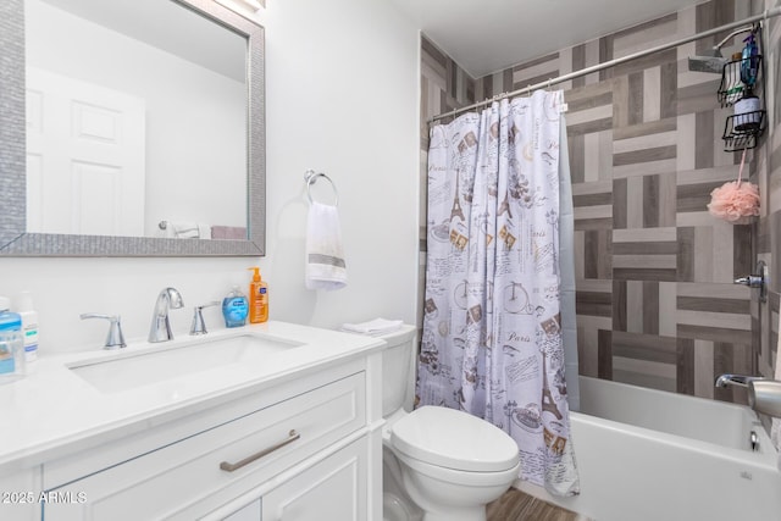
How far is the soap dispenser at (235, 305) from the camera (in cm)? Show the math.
Edge pixels: (235, 287), (235, 327)
Real size ≈ 13.4 cm
Size in the image = 327 - 287 = 40 px
Focal length ≈ 360 px
Distance from the camera = focal length · real size / size in the image = 360 · 13.4 / 40 = 120.6 cm
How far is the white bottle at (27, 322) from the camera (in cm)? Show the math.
Edge pixels: (22, 291), (35, 358)
Real size ≈ 15.4 cm
Size in the image = √((35 - 22)² + (358 - 291)²) = 68 px
Distance from the camera = focal length · real size / size in the image = 360 · 15.4 / 68 = 81.5 cm
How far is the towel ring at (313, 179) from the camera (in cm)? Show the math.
Edge pixels: (312, 169), (312, 203)
Real size ≈ 13.8 cm
Size in the image = 203 - 169 = 34 px
Distance from the camera = focal length · real size / size in the image = 360 · 13.8 / 34 = 146.1 cm
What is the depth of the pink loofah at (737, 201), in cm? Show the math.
Edge pixels: (707, 204), (760, 204)
Real size ≈ 23.7 cm
Size in the image = 760 - 707 = 53 px
Distance from the camera = focal length · real size / size in the image = 360 · 23.7 / 53 = 161.0 cm
